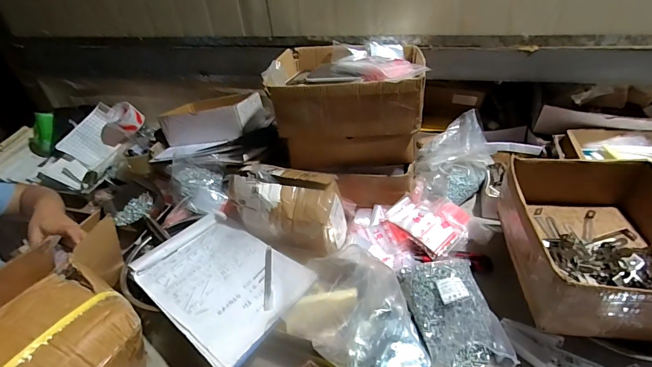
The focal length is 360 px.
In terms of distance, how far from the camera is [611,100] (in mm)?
858

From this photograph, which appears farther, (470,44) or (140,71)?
(140,71)

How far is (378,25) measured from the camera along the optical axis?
0.863 meters

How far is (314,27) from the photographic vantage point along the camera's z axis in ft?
2.968

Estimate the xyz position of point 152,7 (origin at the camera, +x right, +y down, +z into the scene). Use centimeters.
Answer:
(-47.5, -48.4, 99.0)

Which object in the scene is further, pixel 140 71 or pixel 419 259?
pixel 140 71

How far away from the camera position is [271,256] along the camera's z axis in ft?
2.300

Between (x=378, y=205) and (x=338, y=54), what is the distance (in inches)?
15.10

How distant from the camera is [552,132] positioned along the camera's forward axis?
89.8 cm

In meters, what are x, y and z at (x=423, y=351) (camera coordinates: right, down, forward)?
(0.156, 0.270, 0.579)

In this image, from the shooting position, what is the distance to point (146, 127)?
1.155m

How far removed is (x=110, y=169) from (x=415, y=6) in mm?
973

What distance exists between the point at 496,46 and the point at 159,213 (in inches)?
33.76

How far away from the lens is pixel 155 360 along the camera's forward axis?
0.627 m

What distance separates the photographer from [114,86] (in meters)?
1.157

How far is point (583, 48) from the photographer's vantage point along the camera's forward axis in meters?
0.768

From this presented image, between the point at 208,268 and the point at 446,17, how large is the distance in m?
0.728

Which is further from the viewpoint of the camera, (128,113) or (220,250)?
(128,113)

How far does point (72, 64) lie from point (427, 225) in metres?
1.201

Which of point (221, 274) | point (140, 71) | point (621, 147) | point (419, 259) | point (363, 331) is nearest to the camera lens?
point (363, 331)

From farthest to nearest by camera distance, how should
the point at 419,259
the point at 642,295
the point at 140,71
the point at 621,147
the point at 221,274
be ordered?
1. the point at 140,71
2. the point at 621,147
3. the point at 419,259
4. the point at 221,274
5. the point at 642,295

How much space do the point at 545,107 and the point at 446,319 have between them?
0.610 metres

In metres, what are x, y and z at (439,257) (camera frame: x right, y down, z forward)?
(0.232, 0.151, 0.739)
